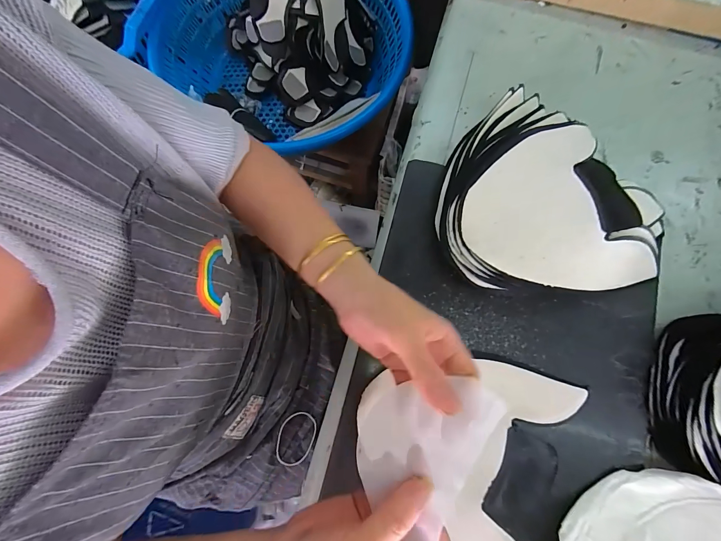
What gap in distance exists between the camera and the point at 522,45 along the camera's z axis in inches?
17.63

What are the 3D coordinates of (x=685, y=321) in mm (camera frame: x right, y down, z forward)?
(371, 58, 359)

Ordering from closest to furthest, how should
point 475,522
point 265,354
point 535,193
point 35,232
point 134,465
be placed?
1. point 35,232
2. point 134,465
3. point 475,522
4. point 535,193
5. point 265,354

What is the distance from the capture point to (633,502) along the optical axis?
29.3 centimetres

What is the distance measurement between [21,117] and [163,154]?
2.99 inches

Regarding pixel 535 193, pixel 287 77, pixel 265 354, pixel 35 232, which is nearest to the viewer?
pixel 35 232

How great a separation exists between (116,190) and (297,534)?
0.784ft

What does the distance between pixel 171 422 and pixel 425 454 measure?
17.1cm

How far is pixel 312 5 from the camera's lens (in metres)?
0.616

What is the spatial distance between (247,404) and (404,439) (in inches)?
8.33

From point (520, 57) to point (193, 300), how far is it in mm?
520

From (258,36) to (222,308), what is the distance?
2.274 ft

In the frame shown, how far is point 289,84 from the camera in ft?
2.273

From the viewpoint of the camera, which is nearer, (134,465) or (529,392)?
(134,465)

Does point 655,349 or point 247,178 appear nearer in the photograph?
point 247,178

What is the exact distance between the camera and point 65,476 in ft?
0.526

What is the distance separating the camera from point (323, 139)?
1.958 feet

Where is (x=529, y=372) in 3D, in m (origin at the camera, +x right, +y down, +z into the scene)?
(0.175, 0.105, 0.324)

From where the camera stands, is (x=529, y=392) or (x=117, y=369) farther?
(x=529, y=392)

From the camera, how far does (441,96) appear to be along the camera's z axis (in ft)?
1.415

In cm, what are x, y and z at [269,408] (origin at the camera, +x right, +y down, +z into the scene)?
(-10.9, 16.6, 38.0)

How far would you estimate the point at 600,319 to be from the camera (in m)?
0.337

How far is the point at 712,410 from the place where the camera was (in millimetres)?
282
